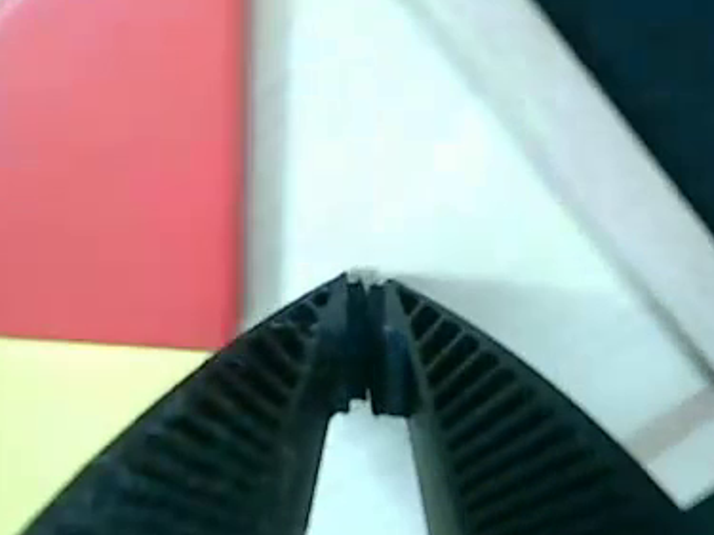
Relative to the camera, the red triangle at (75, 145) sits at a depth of 12 centimetres.
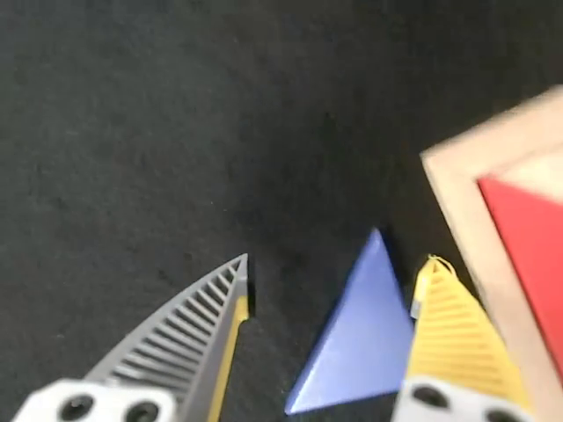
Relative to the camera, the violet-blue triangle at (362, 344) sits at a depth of 12 centimetres.
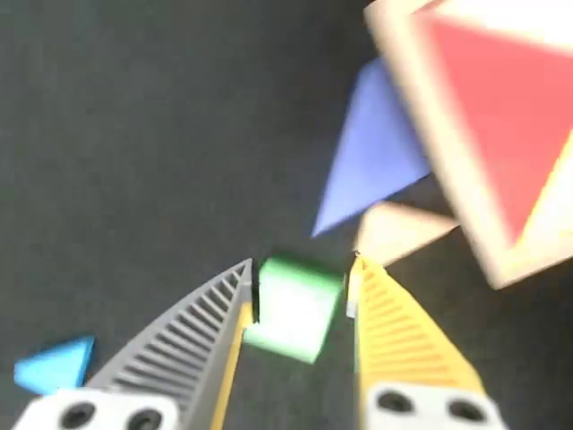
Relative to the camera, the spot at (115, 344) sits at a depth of 20 centimetres.
